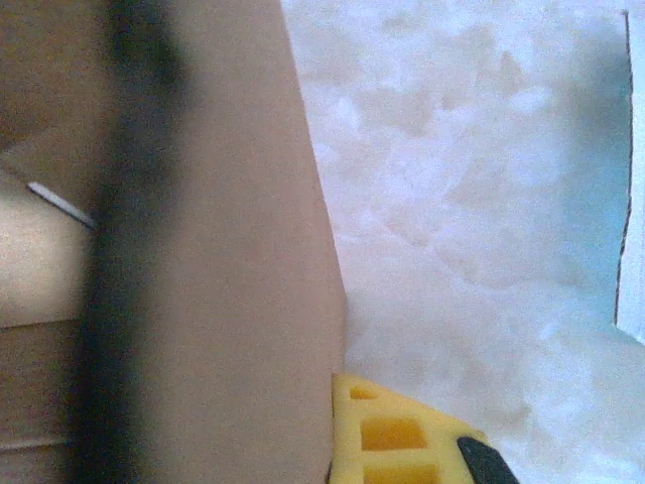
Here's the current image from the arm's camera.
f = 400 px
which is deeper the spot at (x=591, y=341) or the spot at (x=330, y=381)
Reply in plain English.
The spot at (x=591, y=341) is more distant.
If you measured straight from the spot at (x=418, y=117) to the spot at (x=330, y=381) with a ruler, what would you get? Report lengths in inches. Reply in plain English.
About 5.2 in.
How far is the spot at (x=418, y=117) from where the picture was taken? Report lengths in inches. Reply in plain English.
I'd estimate 6.9 in.
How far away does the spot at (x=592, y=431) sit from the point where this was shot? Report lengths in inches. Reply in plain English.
The camera is 5.3 in from the spot at (x=592, y=431).
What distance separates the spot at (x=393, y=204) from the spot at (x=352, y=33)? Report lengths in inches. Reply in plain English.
Approximately 3.6 in.
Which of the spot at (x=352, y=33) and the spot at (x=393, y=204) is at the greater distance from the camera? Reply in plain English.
The more distant is the spot at (x=352, y=33).
